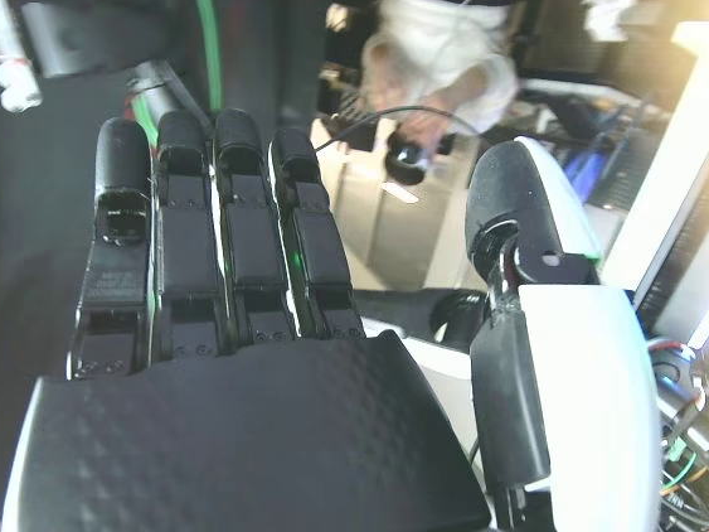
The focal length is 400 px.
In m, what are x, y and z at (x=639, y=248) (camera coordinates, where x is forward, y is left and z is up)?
(0.405, -0.288, 0.018)

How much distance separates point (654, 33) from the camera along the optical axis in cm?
90.6

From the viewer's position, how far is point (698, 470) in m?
0.28

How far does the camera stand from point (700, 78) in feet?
1.30

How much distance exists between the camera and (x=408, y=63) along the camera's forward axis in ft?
4.50

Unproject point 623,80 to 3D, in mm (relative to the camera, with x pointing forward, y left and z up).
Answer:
(1333, -883, 610)

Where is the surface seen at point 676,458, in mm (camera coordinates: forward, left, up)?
(275, -235, -139)

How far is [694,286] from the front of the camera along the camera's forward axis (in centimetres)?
34.0

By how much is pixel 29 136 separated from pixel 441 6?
3.926 ft

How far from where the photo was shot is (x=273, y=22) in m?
0.89

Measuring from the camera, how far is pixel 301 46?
978 millimetres

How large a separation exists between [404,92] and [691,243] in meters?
1.21

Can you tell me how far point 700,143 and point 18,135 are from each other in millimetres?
725

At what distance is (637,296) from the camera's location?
0.38m

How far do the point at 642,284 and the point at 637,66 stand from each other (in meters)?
1.27

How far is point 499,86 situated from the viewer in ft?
4.83
